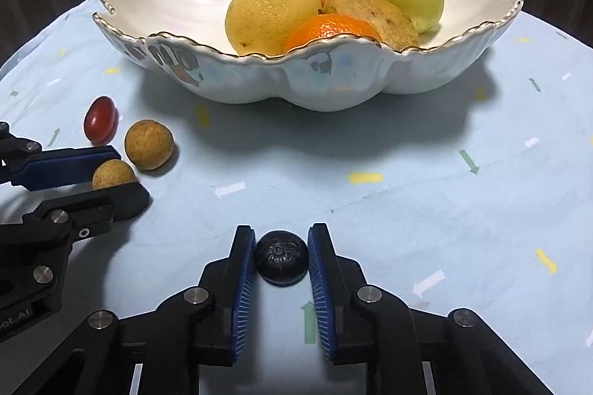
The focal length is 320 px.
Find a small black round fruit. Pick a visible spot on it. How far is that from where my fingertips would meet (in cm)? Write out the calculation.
Where the fingertips would meet: at (282, 239), depth ≈ 12.9 cm
Small black round fruit: at (279, 255), depth ≈ 11.2 cm
Forward = object depth - fingertip depth = 11.2 - 12.9 = -1.7 cm
Right of the fingertips ≈ -0.1 cm
Down from the fingertips ≈ 0.2 cm
Straight-line distance = √(forward² + right² + down²) = √((-1.7)² + (-0.1)² + 0.2²) = 1.7 cm
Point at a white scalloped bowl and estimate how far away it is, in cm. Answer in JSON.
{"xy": [167, 12], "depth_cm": 22.3}
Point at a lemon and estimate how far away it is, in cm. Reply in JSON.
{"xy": [262, 14], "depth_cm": 15.2}
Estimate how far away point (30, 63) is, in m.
0.238
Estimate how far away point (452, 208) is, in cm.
12.8
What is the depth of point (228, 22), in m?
0.166
